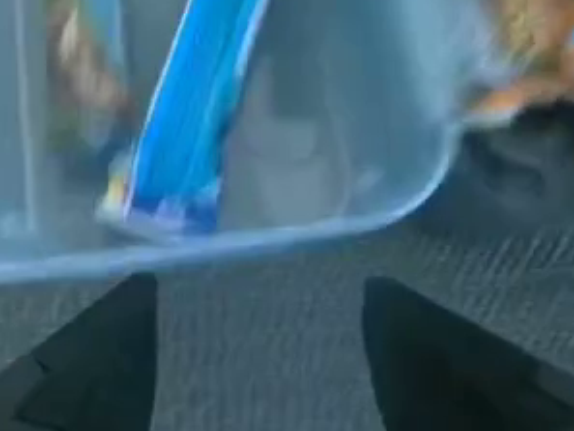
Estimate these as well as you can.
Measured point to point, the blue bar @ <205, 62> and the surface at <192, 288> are 7.8 cm apart.
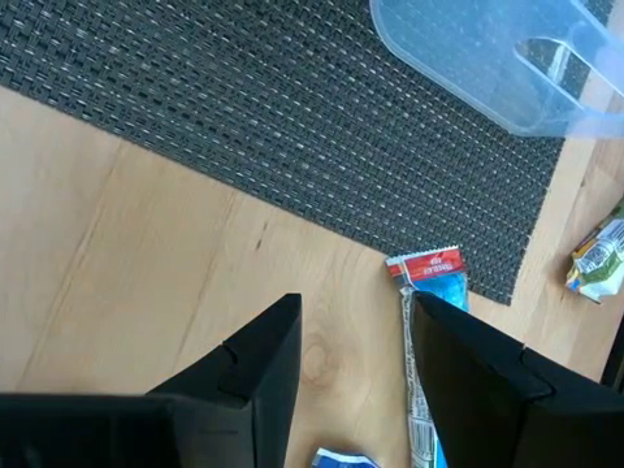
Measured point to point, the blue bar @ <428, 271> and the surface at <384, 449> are 9.4 cm apart.
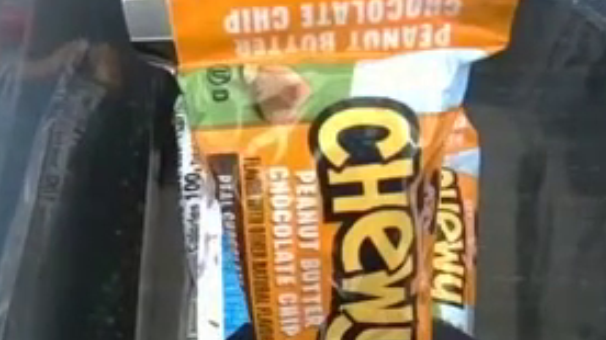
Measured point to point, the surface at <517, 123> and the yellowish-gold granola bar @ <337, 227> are 12.9 cm apart.
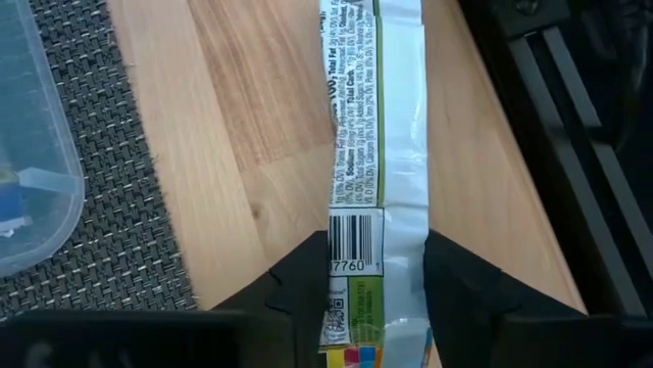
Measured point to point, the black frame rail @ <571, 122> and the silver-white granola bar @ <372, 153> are 7.7 cm apart.
